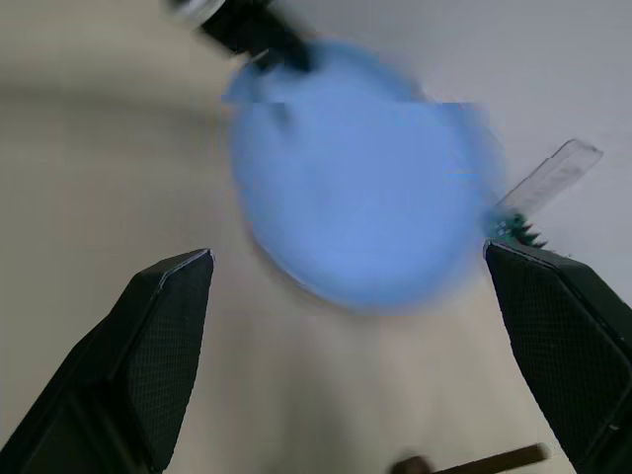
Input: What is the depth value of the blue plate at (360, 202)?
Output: That's 0.285 metres.
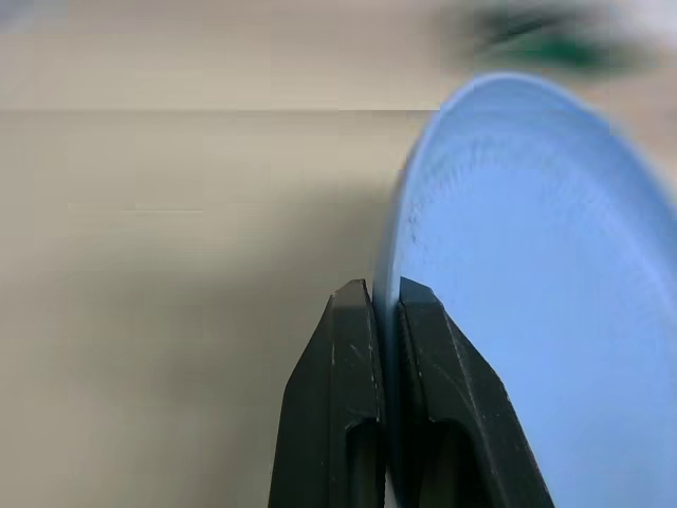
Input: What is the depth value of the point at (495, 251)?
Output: That's 0.144 metres.
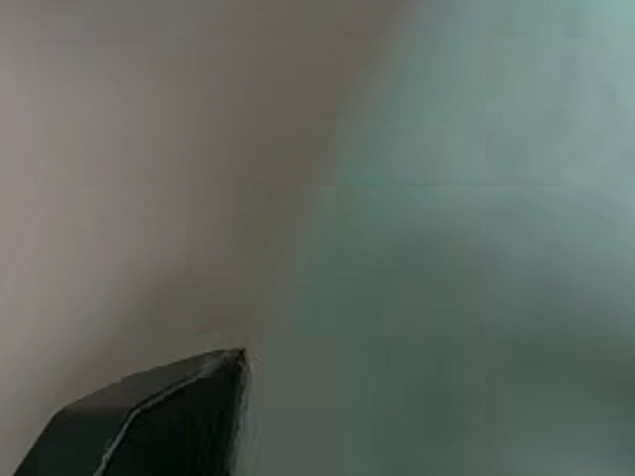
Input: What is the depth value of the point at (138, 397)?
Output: That's 0.081 metres.
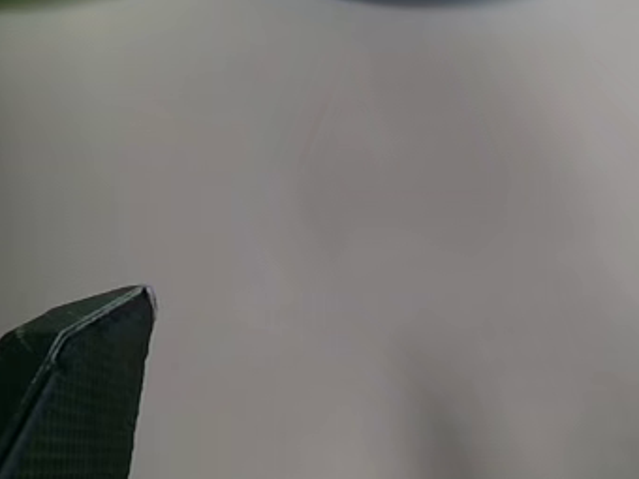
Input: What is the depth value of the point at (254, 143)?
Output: That's 0.282 metres.
